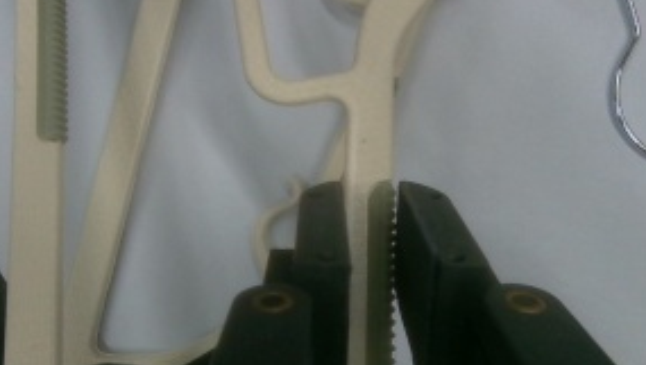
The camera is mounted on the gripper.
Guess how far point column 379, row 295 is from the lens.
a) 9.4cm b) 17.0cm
a) 9.4cm
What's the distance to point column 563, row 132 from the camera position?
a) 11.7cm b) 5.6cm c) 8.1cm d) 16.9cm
d) 16.9cm
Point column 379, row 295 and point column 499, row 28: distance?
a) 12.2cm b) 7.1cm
a) 12.2cm
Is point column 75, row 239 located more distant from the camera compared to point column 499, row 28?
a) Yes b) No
b) No
